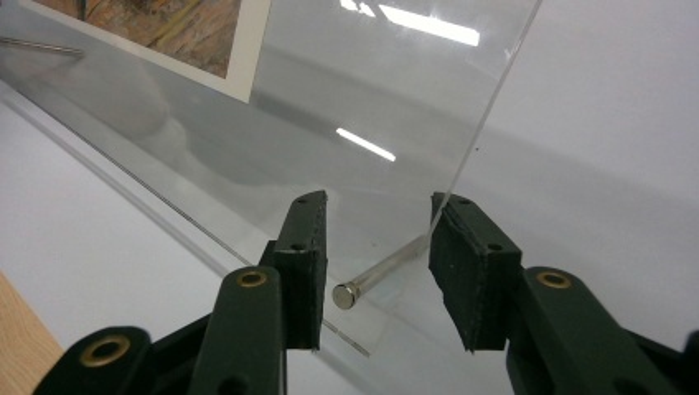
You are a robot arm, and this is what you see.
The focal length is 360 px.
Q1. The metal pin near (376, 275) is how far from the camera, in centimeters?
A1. ~15.0 cm

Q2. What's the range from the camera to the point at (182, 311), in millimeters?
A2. ~157 mm

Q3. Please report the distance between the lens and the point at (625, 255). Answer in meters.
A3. ~0.151 m

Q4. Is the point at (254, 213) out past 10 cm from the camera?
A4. Yes

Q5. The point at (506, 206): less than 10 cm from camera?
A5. No

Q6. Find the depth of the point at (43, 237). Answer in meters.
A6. ~0.187 m

